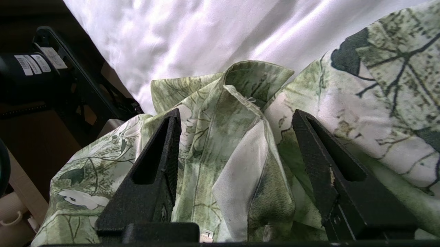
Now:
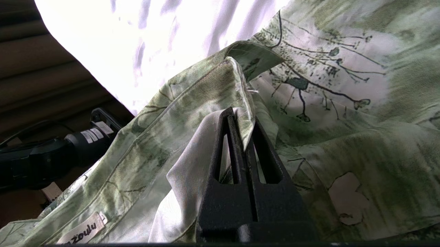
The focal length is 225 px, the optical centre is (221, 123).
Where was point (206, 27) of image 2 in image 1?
out of view
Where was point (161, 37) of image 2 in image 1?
out of view
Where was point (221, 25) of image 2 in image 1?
out of view
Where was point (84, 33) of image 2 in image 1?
out of view
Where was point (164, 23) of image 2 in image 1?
out of view
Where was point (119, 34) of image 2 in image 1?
out of view
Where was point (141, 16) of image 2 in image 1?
out of view
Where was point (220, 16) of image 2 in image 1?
out of view
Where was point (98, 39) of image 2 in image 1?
out of view
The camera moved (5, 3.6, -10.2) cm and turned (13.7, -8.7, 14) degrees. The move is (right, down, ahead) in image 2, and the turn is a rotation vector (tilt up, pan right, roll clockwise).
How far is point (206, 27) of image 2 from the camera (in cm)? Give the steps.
Same point in image 1: out of view, so can't triangulate
Depth ≈ 23.1 cm
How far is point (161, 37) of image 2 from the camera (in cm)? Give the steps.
Same point in image 1: out of view, so can't triangulate
Depth ≈ 28.7 cm
